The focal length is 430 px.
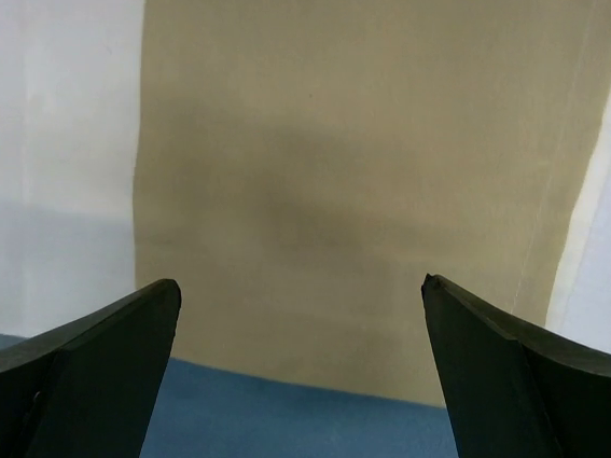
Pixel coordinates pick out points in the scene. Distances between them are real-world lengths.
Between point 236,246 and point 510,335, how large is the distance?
120 mm

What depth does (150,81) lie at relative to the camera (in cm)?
16.8

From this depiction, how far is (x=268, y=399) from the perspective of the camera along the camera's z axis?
0.655 feet

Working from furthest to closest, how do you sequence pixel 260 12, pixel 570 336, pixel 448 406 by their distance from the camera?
pixel 570 336 → pixel 260 12 → pixel 448 406

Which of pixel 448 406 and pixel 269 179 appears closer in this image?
pixel 448 406

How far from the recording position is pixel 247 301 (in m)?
0.189

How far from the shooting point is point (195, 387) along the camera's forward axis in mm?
202

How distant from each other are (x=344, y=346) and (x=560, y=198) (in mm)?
109

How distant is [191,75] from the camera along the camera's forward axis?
16.5 centimetres

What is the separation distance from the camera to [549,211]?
168mm

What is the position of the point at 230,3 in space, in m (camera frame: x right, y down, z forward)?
(-0.028, -0.084, 0.159)

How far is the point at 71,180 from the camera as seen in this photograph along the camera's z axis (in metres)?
0.184

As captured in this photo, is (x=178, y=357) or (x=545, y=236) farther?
(x=178, y=357)

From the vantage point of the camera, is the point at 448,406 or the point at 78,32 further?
the point at 78,32

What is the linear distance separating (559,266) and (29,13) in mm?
237

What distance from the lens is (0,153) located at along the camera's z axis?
0.602 ft

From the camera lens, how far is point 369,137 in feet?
0.553

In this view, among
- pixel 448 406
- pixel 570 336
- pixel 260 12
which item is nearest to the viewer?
pixel 448 406

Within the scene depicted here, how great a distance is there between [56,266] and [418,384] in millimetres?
173

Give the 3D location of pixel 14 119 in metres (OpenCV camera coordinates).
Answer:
(-0.122, -0.046, 0.179)

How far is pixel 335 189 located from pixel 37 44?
0.133 metres

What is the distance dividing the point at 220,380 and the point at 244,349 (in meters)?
0.020

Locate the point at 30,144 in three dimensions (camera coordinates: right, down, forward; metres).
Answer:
(-0.116, -0.036, 0.182)
